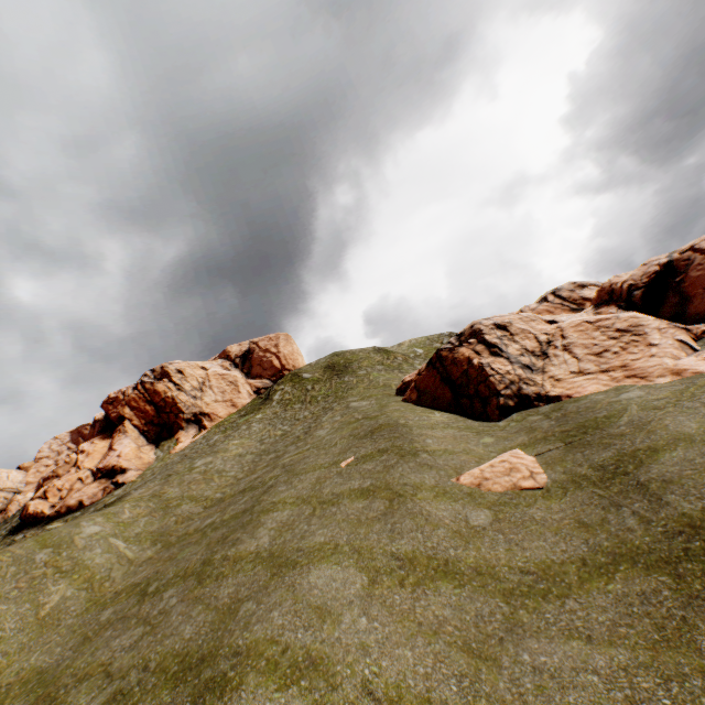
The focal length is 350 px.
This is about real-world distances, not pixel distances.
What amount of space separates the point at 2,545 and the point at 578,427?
148 feet

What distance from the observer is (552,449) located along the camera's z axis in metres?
12.9

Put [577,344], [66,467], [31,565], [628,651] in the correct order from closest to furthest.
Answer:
[628,651] < [31,565] < [577,344] < [66,467]

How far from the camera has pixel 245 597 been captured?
967 centimetres

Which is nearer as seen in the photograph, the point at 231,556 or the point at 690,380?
the point at 231,556

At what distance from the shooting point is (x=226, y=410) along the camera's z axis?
144 ft

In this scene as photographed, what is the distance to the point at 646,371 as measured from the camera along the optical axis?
14844mm

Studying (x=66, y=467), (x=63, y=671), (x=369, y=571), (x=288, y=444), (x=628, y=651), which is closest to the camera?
(x=628, y=651)

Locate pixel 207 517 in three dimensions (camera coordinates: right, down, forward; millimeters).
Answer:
(-7423, 8439, 18062)

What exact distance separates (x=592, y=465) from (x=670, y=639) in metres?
5.66

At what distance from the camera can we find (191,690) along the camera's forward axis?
740 cm

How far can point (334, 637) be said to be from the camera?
7492mm

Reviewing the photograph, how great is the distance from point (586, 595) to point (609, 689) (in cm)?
181

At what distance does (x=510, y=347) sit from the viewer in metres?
21.8

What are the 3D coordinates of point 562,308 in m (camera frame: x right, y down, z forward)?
(24.04, -4.98, 40.38)

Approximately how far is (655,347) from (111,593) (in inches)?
994

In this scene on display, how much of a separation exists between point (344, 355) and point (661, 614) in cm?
4072

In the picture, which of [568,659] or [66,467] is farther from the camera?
[66,467]

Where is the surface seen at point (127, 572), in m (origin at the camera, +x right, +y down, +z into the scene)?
(-9.86, 9.62, 15.43)

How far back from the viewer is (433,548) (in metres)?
9.67

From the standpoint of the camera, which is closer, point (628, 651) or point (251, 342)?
point (628, 651)

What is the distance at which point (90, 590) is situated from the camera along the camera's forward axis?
14.3m

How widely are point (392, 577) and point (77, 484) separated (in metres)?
40.0
